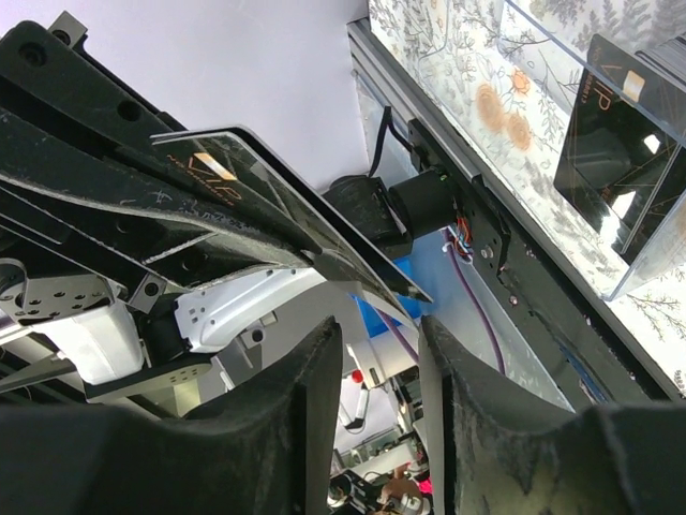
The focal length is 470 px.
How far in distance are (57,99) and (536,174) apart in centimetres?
29.4

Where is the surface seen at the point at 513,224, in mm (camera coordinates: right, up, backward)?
(151, 29, -397)

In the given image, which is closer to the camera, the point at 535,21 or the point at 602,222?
the point at 602,222

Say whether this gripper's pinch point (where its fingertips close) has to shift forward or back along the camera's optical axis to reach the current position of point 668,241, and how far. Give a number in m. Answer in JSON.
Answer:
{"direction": "forward", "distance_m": 0.021}

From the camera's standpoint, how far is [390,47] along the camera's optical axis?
0.523 metres

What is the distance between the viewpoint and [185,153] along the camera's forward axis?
0.436 ft

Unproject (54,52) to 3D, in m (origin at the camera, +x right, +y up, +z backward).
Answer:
(-0.097, 0.069, -0.165)

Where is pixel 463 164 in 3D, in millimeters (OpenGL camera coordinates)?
(120, 92, -451)

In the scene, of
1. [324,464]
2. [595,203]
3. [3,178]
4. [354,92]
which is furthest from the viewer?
[354,92]

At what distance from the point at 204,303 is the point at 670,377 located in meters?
0.437

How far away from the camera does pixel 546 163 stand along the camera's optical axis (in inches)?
12.46

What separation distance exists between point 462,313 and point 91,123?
1.845ft

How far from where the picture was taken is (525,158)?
341 mm

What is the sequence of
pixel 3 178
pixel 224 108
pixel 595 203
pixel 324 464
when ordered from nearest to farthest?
pixel 324 464 < pixel 3 178 < pixel 595 203 < pixel 224 108

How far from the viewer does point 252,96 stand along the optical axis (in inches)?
26.59

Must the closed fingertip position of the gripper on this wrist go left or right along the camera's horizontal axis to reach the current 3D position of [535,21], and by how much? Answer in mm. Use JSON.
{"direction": "right", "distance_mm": 104}

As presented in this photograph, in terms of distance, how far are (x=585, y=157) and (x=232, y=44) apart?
1.738 ft

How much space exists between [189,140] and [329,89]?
634 millimetres

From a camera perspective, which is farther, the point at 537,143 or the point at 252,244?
the point at 537,143

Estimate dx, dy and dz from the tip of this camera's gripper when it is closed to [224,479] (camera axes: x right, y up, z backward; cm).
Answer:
(-2.5, -0.3, 9.9)

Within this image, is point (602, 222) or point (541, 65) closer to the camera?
point (602, 222)

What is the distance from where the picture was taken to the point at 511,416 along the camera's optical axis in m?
0.067

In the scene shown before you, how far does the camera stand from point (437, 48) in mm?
411

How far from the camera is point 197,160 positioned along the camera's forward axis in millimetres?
133

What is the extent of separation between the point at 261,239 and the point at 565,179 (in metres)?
0.163

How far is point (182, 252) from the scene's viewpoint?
0.669 feet

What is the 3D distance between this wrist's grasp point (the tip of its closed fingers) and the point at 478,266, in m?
0.387
